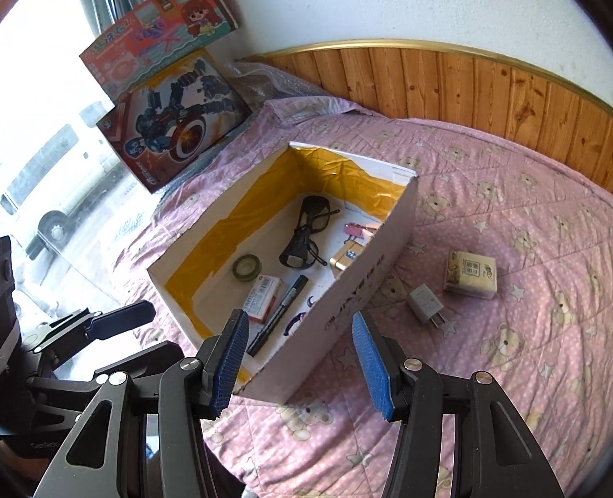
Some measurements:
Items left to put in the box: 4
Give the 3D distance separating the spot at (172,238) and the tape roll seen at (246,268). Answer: 9.7 inches
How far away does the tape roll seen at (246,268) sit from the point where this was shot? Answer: 15.7 inches
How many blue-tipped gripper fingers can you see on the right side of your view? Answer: One
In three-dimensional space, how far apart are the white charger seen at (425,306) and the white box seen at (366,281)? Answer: 3.4 inches
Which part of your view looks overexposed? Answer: The upper left, by the window
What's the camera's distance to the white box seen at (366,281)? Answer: 10.4 inches
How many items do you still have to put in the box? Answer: I still have 4 items to put in the box.
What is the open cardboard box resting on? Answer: A pink patterned bedspread
